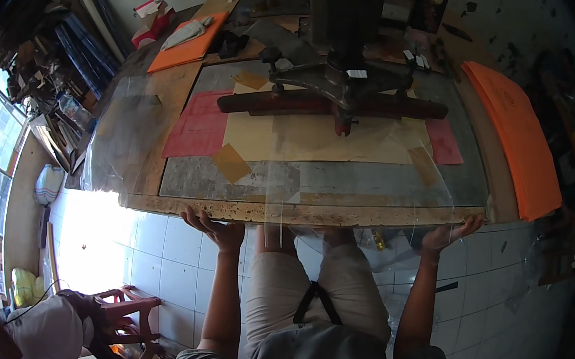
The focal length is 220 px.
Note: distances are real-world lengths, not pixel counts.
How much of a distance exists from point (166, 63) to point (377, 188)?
72.8 cm

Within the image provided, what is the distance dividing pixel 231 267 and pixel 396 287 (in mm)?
1054

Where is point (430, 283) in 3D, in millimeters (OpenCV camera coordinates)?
(353, 253, 400)

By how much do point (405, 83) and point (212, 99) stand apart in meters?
0.43

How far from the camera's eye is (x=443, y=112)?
36.8 cm

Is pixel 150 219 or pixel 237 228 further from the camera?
pixel 150 219

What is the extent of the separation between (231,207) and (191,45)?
58.6 cm

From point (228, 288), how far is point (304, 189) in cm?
29.5

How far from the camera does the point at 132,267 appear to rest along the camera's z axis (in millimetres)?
1189

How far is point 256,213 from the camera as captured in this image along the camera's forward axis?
14.91 inches

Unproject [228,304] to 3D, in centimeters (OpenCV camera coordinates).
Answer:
(-13.7, 28.8, 42.4)

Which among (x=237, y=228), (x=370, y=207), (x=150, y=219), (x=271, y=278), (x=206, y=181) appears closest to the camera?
(x=370, y=207)

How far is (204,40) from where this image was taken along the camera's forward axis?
1.912ft

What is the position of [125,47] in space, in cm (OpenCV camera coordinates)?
(-150.6, -124.1, 130.2)

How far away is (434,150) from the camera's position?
38.3 centimetres

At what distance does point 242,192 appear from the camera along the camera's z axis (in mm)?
392

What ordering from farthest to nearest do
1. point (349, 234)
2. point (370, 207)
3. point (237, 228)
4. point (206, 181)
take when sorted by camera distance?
point (349, 234)
point (237, 228)
point (206, 181)
point (370, 207)

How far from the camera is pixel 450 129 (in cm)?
40.6

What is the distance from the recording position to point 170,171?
1.386ft

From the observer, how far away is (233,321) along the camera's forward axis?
1.351ft

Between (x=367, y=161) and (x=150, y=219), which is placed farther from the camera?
(x=150, y=219)

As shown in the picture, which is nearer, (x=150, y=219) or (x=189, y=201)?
(x=189, y=201)

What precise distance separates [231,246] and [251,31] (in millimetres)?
481
